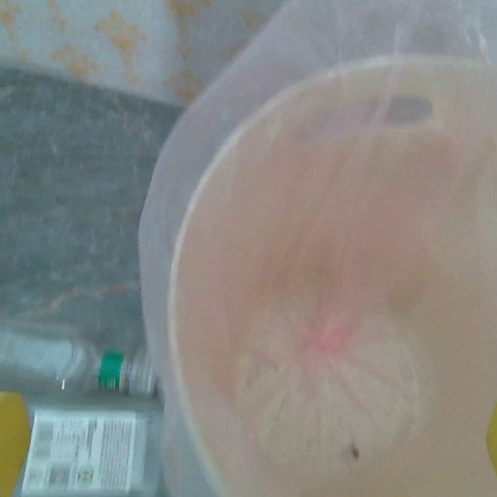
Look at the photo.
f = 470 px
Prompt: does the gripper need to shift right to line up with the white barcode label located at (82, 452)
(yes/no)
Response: no

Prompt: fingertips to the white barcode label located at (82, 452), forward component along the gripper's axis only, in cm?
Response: 19.5 cm

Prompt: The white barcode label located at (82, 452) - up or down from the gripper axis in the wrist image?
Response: down

